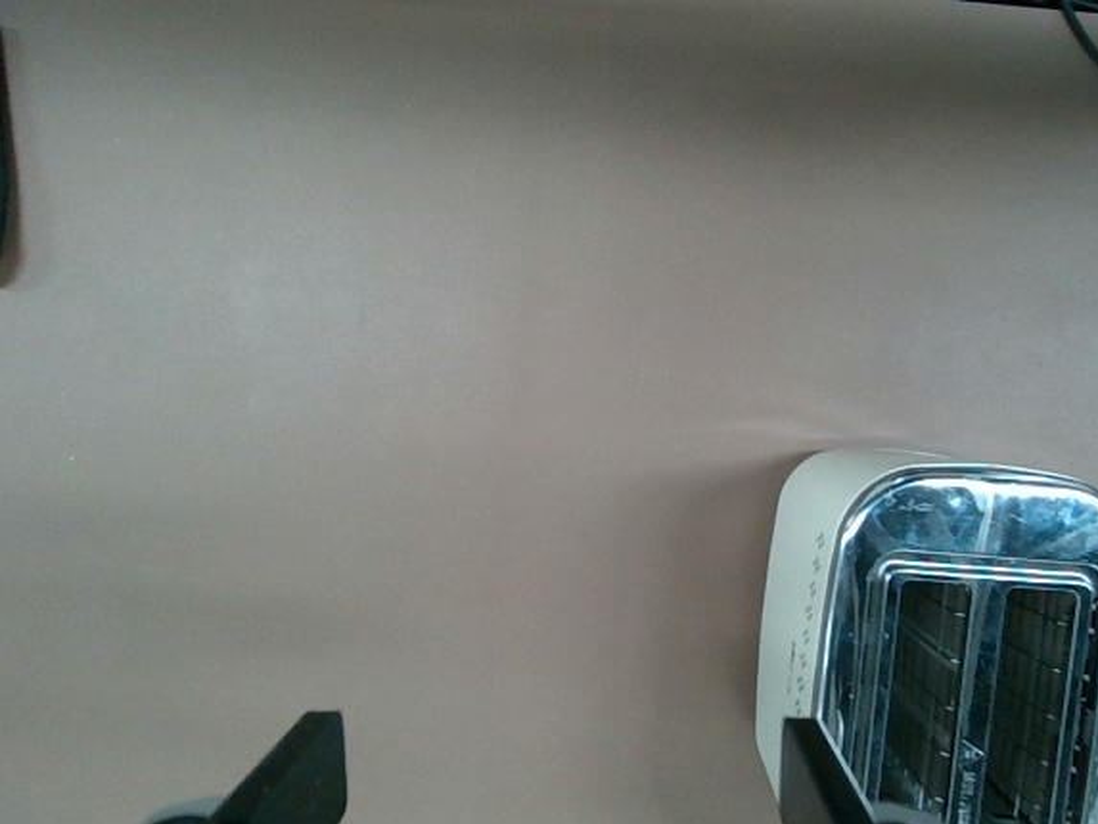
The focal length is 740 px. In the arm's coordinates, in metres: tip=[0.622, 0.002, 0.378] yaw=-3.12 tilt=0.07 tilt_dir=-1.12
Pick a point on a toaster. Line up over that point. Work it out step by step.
Toaster: at (947, 608)
Spot straight below the gripper: (614, 519)
Gap right in the picture: about 0.172 m
Gap up in the picture: about -0.027 m
Picture right, in the arm's axes = (cos(yaw), sin(yaw)) = (cos(-3.12), sin(-3.12)) = (-1.000, -0.022)
Picture up, in the arm's axes = (-sin(yaw), cos(yaw)) = (0.022, -1.000)
Move = gap right * picture right + gap up * picture up = 0.172 * (-1.000, -0.022) + (-0.027) * (0.022, -1.000) = (-0.173, 0.023) m
Target = tip + move = (0.622, 0.002) + (-0.173, 0.023) = (0.449, 0.025) m
Distance to move = sqrt((-0.173)^2 + 0.023^2) = 0.175 m
Lined up before the move (within 0.02 m)? 0.175 >= 0.02, so no
